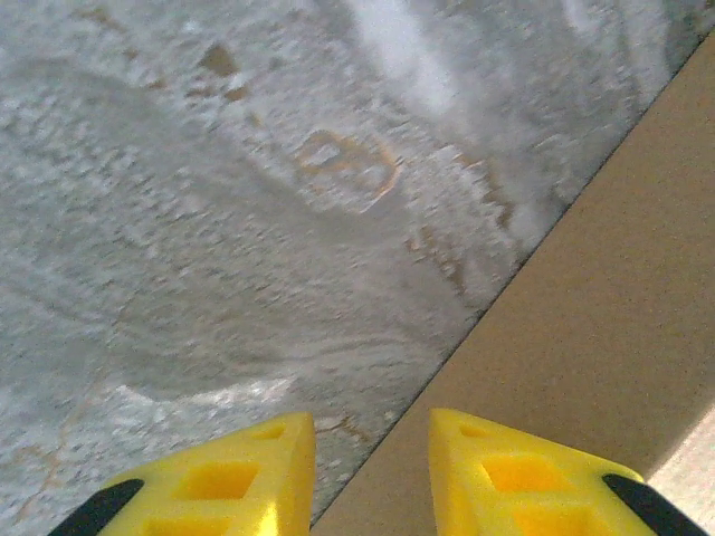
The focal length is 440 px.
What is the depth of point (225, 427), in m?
0.102
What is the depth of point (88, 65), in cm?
6.6
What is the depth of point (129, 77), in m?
0.068
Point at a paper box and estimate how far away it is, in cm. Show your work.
Position in the image: (609, 335)
Edges: (512, 283), (692, 428)
Size in the image = √((692 − 512)² + (428 − 283)²) = 231 px
Physical size ≈ 5.0 cm
Distance = focal length × physical size ÷ size in the image = 440 × 5.0 ÷ 231 = 9.5 cm
